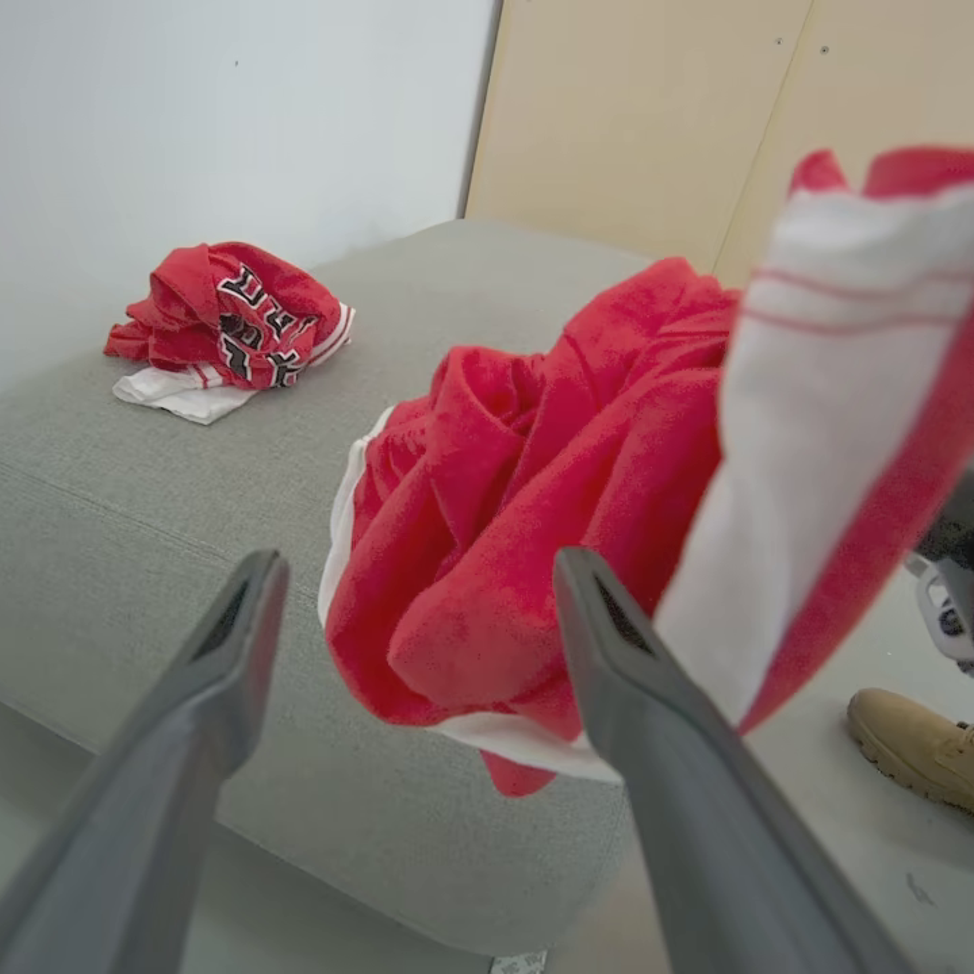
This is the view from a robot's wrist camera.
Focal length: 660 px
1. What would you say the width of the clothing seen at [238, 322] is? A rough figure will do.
Somewhere near 11 cm.
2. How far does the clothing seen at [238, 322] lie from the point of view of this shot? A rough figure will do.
The clothing seen at [238, 322] sits about 48 cm away.
